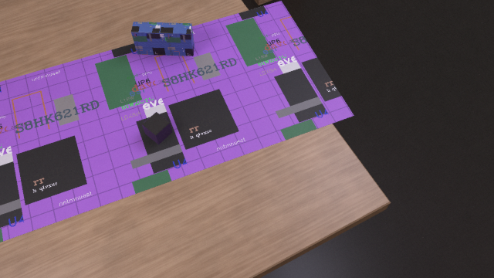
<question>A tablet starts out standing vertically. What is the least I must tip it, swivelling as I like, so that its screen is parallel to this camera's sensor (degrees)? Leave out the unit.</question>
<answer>60</answer>
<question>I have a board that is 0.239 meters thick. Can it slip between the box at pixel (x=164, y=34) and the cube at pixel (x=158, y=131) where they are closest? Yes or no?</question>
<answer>No</answer>
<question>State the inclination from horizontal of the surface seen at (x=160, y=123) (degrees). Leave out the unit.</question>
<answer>1</answer>
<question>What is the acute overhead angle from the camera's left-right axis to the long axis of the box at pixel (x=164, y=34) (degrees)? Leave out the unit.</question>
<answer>2</answer>
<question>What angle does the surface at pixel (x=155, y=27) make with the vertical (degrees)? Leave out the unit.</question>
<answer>90</answer>
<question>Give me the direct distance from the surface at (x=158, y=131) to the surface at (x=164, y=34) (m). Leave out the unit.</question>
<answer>0.170</answer>
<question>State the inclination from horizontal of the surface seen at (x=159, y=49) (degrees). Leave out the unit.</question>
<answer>90</answer>
